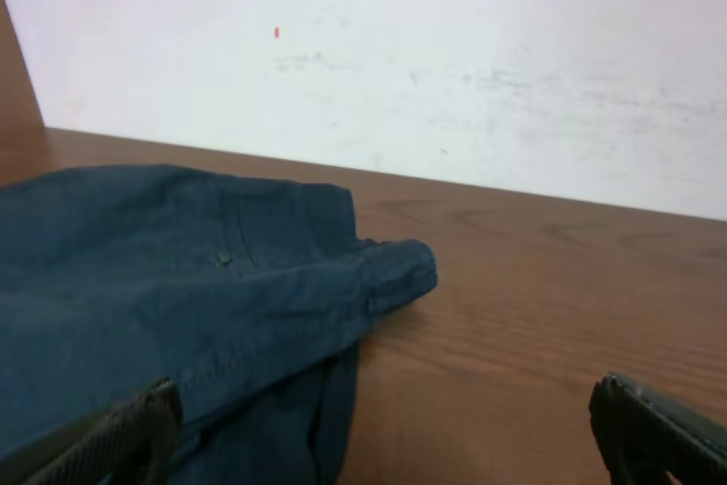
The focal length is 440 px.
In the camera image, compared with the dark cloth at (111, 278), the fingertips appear lower.
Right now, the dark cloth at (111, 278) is 22 cm from the gripper tips.
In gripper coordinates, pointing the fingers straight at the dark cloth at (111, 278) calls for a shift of 16 cm to the left and 6 cm down.
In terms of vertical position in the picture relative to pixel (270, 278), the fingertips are further down.
